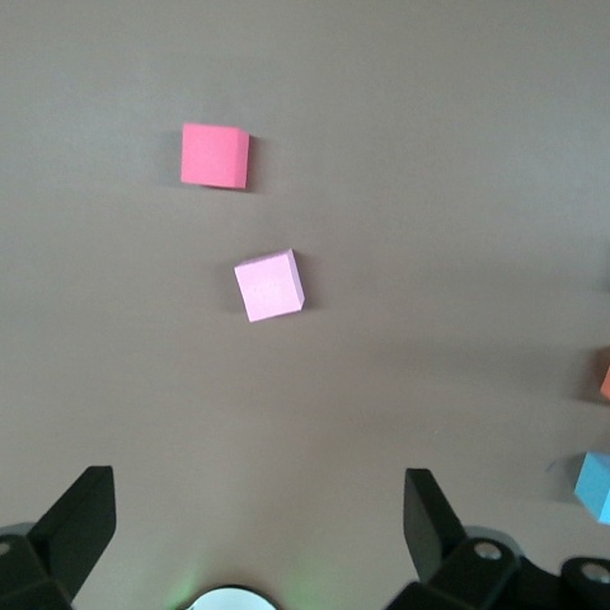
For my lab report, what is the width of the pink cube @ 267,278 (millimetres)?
64 mm
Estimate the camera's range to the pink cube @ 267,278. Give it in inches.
21 in
